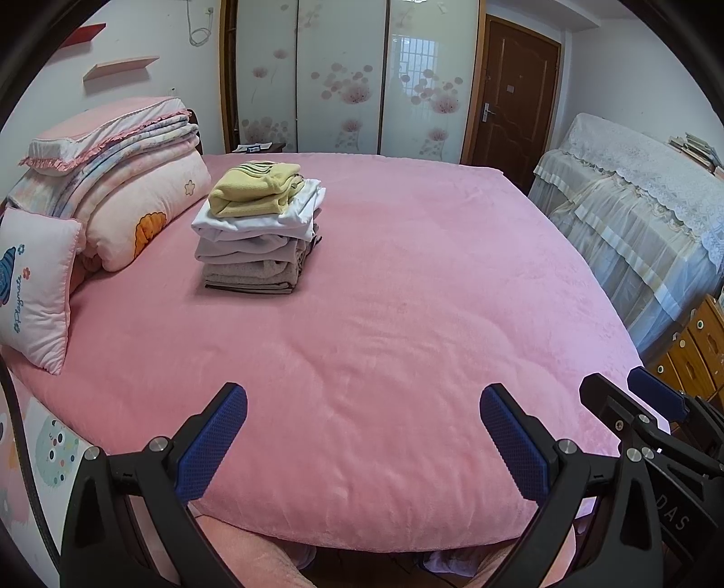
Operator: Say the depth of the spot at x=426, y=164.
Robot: Around 56.5 inches
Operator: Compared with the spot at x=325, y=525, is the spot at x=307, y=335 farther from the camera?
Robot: Yep
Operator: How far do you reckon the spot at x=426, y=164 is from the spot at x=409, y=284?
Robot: Around 46.1 inches
